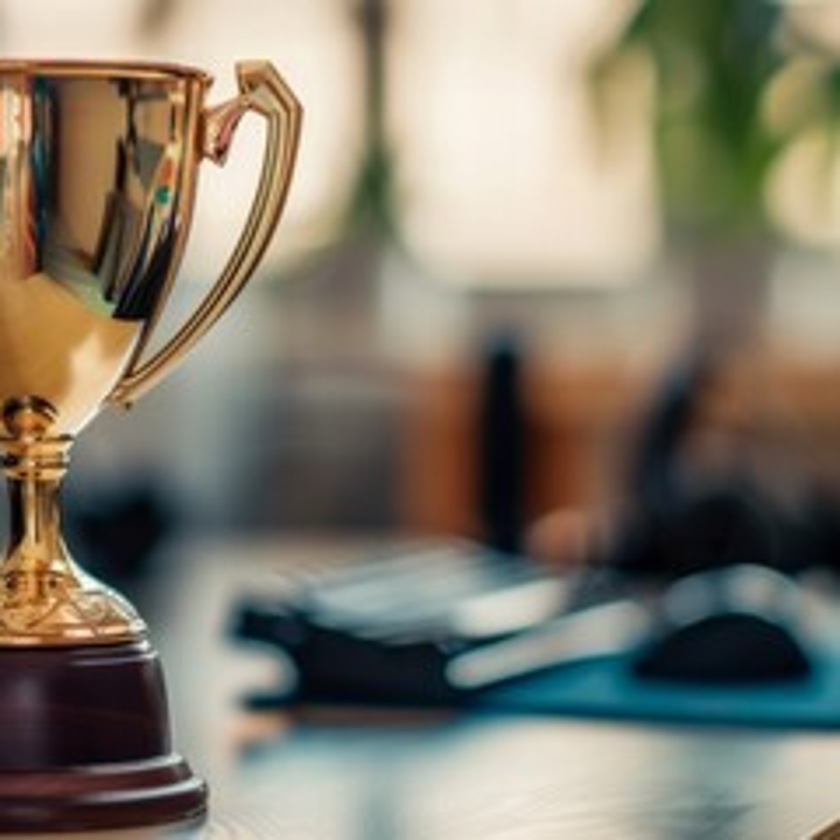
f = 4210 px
The physical width of the computer mouse at <726, 631> comes out to six centimetres.
From the viewpoint of this photo, the blue mouse pad at <722, 705> is one hundred eighty-nine centimetres away.
The 3D distance between the blue mouse pad at <722, 705> and the computer mouse at <726, 631> comes to ten centimetres.
The computer mouse at <726, 631> is at a depth of one hundred ninety-eight centimetres.
